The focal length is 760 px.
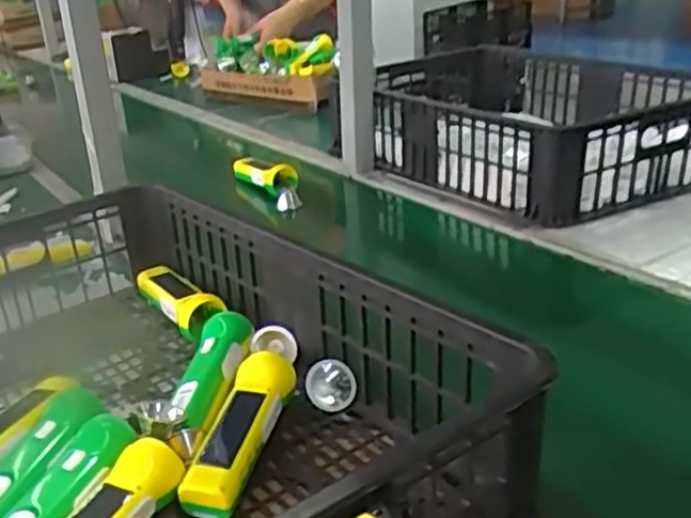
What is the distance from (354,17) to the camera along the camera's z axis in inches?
50.68

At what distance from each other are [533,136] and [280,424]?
57.8cm

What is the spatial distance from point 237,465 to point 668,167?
2.704 feet

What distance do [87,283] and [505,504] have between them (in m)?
0.642

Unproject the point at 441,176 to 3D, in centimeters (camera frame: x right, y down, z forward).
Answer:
(14.7, -12.8, 122.8)

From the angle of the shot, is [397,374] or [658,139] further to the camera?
[658,139]

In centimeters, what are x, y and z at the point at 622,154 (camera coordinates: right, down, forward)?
(36.3, -13.7, 107.5)

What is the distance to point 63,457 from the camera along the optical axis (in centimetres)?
54.8

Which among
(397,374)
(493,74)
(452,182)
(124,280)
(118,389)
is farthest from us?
(493,74)

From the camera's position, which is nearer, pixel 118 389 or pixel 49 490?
pixel 49 490

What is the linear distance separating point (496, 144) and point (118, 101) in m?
1.617

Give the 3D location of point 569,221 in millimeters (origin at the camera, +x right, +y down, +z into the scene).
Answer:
(293, -48, 1057)

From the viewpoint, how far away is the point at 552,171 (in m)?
1.037

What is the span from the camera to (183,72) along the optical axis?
244.7 cm

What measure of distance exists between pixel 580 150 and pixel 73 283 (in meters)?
0.681

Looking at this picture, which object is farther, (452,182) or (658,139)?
(452,182)

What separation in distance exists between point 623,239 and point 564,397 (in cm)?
21.8

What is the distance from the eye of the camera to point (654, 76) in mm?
1329

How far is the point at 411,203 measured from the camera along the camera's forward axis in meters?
1.296

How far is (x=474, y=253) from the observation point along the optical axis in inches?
46.78

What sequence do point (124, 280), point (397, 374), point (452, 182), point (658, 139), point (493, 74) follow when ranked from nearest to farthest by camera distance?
point (397, 374)
point (124, 280)
point (658, 139)
point (452, 182)
point (493, 74)

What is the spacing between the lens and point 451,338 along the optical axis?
563mm

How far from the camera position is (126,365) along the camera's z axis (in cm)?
75.7
